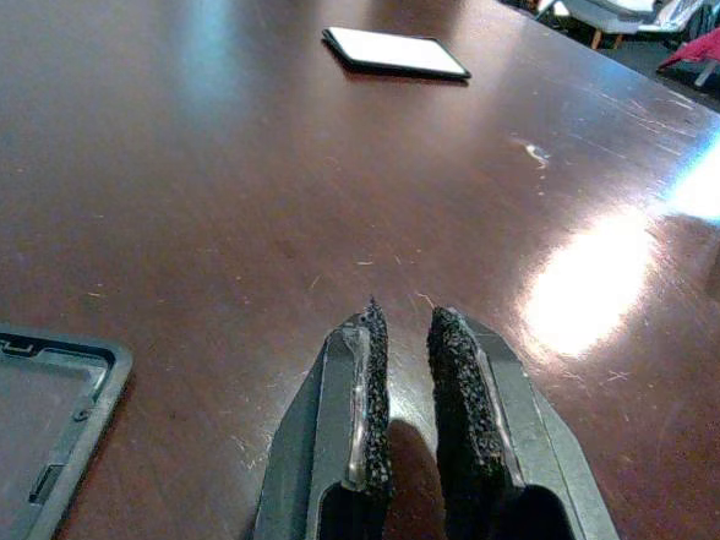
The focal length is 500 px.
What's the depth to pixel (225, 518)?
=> 100 millimeters
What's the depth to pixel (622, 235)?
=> 230 millimeters
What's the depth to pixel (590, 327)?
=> 172 millimeters
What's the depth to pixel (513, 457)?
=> 69 millimeters
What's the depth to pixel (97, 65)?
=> 226 millimeters
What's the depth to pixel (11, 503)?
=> 93 millimeters
